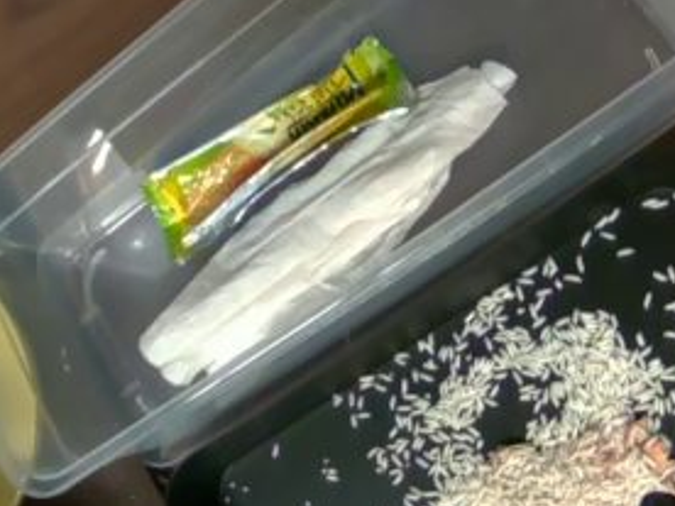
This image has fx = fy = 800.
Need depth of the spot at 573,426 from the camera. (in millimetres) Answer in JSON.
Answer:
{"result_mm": 341}
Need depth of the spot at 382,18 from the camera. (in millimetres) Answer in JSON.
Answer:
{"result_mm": 381}
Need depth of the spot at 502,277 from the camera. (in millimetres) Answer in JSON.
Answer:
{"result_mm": 357}
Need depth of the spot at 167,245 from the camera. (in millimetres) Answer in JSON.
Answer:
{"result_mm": 391}
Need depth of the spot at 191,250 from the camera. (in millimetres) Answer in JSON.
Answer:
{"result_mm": 379}
